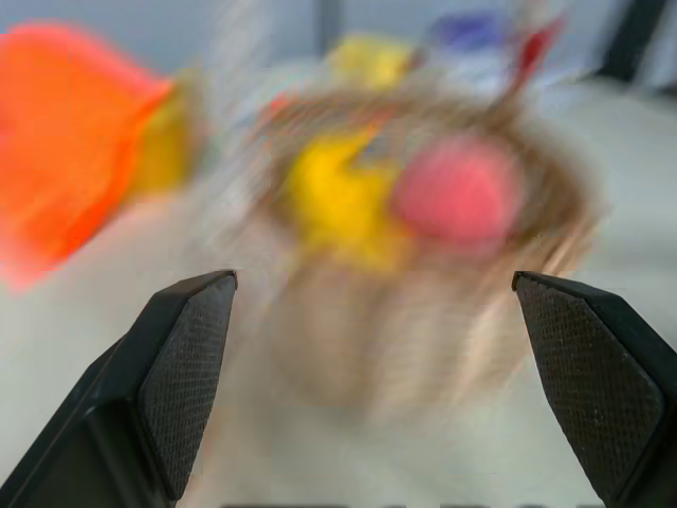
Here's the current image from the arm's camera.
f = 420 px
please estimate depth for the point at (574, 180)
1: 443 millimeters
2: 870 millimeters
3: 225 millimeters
3: 225 millimeters
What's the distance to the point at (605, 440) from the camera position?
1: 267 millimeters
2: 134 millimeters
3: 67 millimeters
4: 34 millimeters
3: 67 millimeters
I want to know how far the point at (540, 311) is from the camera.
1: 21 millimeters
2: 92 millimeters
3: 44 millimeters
2: 92 millimeters
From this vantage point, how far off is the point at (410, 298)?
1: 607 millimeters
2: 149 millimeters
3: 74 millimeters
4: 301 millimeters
2: 149 millimeters
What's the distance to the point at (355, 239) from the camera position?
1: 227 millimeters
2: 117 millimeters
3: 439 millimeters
1: 227 millimeters
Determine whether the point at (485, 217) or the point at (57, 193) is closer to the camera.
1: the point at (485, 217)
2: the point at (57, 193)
1: the point at (485, 217)
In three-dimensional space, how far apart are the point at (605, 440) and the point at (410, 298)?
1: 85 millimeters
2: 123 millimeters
1: 85 millimeters
